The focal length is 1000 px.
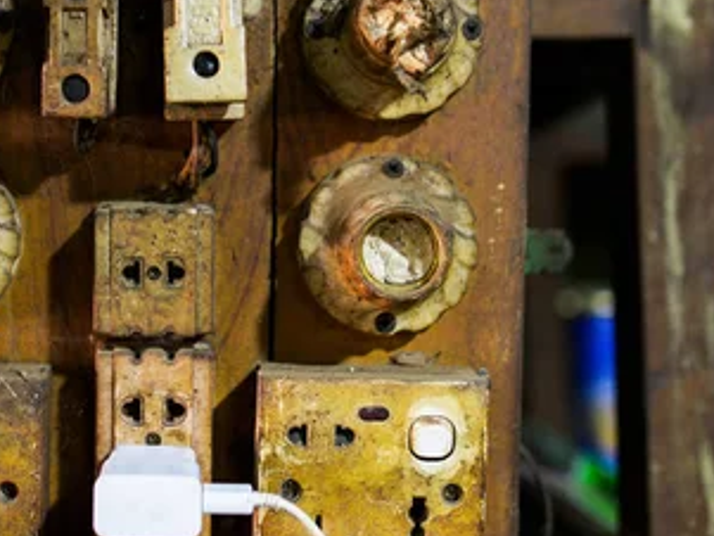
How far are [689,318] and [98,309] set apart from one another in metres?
0.52

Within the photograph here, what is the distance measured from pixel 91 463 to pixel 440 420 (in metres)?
0.25

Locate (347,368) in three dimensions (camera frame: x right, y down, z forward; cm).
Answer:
(-1, 7, 69)

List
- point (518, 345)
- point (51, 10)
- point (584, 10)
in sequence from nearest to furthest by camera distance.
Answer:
point (51, 10) → point (518, 345) → point (584, 10)

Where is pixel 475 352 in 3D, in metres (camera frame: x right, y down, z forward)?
(0.08, 0.06, 0.75)

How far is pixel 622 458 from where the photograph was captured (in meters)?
0.96

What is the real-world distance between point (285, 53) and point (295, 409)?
25cm

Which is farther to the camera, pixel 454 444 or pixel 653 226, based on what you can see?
pixel 653 226

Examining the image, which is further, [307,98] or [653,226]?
[653,226]

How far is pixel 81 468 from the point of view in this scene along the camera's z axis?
704 mm

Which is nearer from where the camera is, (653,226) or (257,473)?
(257,473)

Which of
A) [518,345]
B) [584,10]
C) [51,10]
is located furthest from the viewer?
[584,10]

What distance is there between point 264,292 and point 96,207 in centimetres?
14

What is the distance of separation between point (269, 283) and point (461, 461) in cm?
18

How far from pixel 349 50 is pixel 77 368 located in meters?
0.30

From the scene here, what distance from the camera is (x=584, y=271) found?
1.69 metres

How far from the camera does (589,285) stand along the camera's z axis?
5.44 feet

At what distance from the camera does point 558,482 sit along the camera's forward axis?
54.9 inches

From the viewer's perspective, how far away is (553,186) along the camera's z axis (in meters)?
1.48

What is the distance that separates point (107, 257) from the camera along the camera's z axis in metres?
0.65

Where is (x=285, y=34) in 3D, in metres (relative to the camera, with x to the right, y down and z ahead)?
(-0.05, -0.17, 0.71)

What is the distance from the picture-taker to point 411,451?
664 mm

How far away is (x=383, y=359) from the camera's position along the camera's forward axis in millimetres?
738
